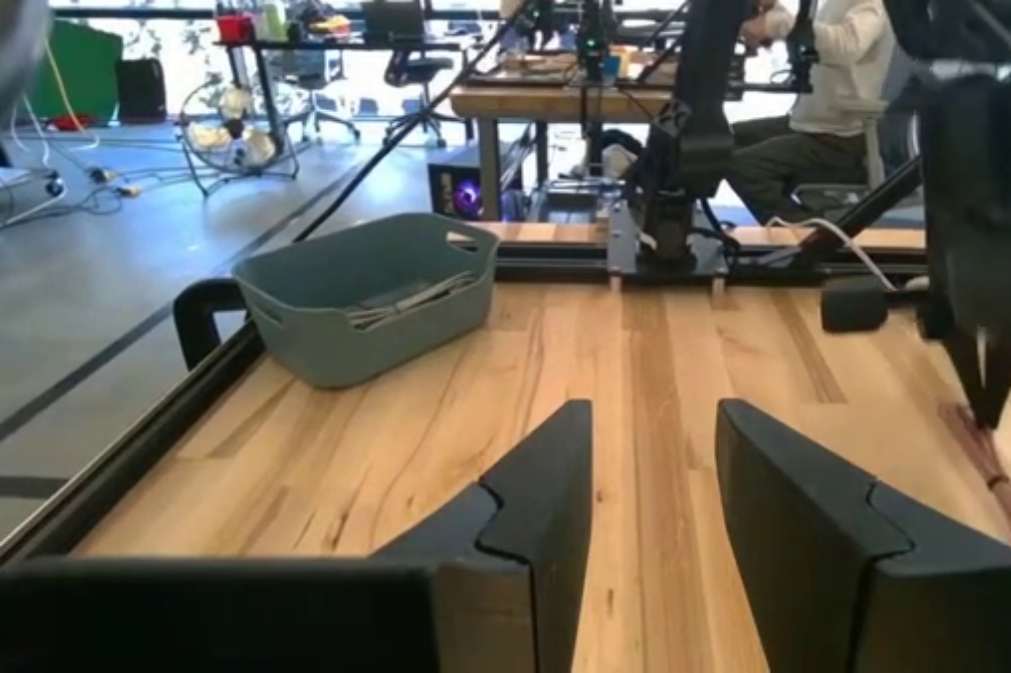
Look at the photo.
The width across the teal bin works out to 0.20 meters.
